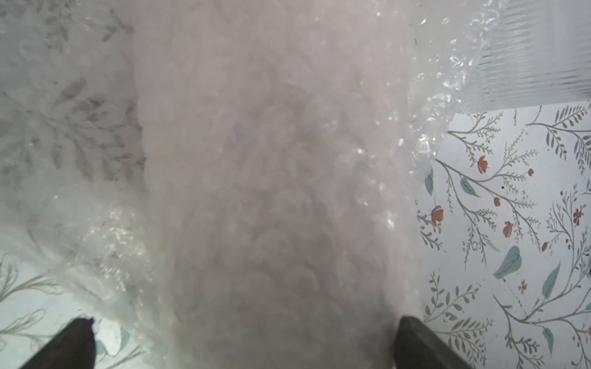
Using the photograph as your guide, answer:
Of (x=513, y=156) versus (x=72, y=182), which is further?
(x=513, y=156)

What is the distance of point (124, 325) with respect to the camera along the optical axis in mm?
142

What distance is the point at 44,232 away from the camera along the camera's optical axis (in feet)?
0.404

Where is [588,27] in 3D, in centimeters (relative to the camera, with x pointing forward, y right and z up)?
(16.1, 13.0, 6.7)

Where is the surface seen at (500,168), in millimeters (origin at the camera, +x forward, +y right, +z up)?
(256, 141, 12)

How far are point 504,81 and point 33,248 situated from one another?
0.787 feet

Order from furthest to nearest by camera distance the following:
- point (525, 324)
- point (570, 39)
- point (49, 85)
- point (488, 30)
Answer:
point (525, 324), point (488, 30), point (570, 39), point (49, 85)

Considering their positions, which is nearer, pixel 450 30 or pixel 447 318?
pixel 450 30

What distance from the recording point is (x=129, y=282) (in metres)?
0.141

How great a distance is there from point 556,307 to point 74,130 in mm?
365

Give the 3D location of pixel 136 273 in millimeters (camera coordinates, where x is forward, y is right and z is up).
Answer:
(142, -68, -35)

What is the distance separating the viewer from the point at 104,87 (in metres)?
0.126

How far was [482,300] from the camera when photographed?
26.0 cm

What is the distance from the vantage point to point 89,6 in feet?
0.389

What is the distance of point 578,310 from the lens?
328mm

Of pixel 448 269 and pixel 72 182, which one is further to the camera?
pixel 448 269

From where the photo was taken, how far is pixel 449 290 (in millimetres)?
240

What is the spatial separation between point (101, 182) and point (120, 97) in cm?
3.4

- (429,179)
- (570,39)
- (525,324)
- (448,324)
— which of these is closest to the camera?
(570,39)

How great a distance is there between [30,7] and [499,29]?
22.1 centimetres

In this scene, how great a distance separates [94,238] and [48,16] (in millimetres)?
83

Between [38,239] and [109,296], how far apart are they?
0.035m

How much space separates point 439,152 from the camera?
0.221 m
